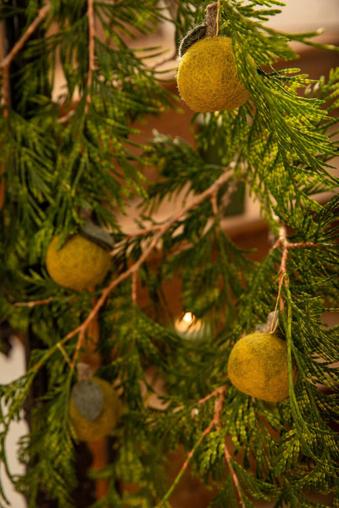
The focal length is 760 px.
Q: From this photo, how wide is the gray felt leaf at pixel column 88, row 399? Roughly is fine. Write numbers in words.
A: Three centimetres.
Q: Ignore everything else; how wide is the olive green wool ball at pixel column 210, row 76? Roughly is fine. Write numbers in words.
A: Four centimetres.
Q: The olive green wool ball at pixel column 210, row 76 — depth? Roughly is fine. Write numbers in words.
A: Forty-six centimetres.
